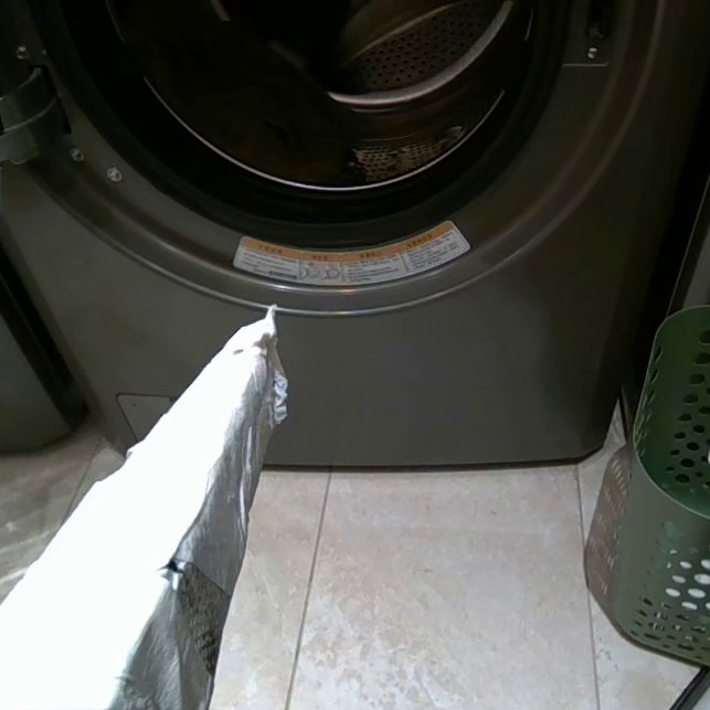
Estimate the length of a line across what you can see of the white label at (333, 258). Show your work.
Real span ≈ 24.6 cm
Opposite edges: (235, 266), (470, 247)
Span in pixels = √((470 − 235)² + (266 − 247)²) = 236 px
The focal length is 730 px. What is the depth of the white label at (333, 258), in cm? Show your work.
Distance = focal length × real span / span in pixels = 730 × 24.6 / 236 = 76.1 cm
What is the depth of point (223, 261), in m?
0.75
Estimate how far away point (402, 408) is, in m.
0.89
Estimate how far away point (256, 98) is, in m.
0.98
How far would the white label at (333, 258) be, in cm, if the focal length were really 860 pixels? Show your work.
Distance = focal length × real span / span in pixels = 860 × 24.6 / 236 = 89.6 cm
